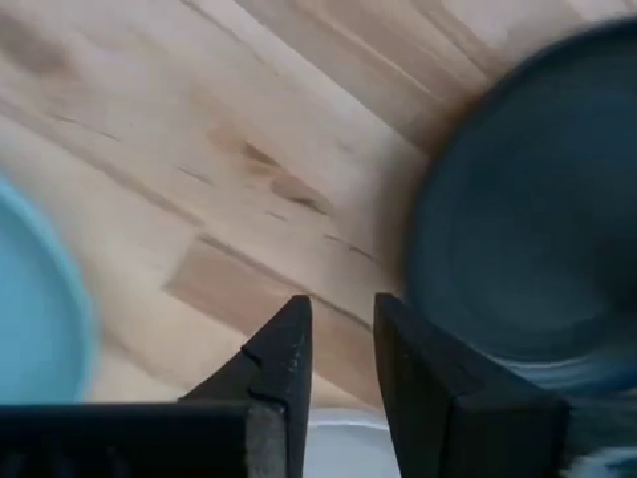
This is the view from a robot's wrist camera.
1. For this image, determine the depth of point (x=386, y=440). Answer in cm. Digits only.
27.5
2. Point (x=514, y=117) closer than point (x=100, y=430)? (Y/N)
N
3. Taking point (x=1, y=173) as the reference, how far behind it is point (x=617, y=352) in depth (cm)? Digits only.
6.4
4. what's the real distance point (x=532, y=124) to point (x=1, y=173)
Answer in cm. Digits only.
24.6
5. Where along the depth axis is point (x=532, y=124), counting from the camera (cm)? Digits only.
20.6
6. Give the depth of point (x=43, y=381) relative to the camera. Answer in cm. Digits only.
22.4
7. How far apart, point to point, are point (x=514, y=117) and point (x=43, y=381) (cm)? Digits only.
27.4
